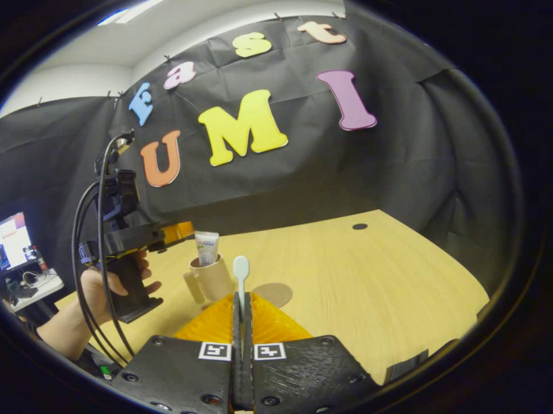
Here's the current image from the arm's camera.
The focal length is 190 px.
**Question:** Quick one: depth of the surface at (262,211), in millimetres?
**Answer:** 763 mm

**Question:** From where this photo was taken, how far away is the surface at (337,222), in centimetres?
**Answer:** 67.0 cm

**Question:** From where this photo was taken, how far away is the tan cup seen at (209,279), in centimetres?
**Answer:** 30.2 cm

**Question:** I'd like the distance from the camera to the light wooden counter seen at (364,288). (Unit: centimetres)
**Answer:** 27.9 cm

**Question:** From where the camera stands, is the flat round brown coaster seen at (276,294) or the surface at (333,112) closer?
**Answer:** The flat round brown coaster seen at (276,294)

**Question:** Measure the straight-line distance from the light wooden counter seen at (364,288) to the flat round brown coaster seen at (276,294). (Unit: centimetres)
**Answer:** 17.1 cm

